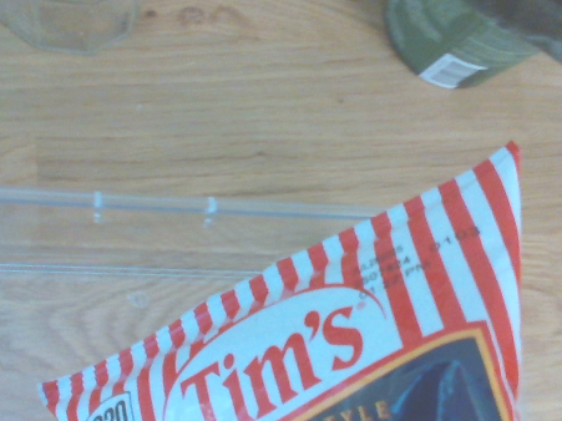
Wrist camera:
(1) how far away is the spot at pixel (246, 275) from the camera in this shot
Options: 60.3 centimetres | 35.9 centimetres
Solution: 35.9 centimetres
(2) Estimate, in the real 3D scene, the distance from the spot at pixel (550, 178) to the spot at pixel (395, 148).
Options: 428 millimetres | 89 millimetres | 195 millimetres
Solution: 89 millimetres
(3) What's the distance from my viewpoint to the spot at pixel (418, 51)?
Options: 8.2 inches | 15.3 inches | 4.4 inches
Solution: 15.3 inches
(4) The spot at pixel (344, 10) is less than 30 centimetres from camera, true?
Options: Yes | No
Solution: No
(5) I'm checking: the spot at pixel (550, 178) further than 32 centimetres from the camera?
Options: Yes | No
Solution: Yes
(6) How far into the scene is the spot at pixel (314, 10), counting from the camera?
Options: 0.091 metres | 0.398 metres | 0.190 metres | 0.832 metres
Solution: 0.398 metres
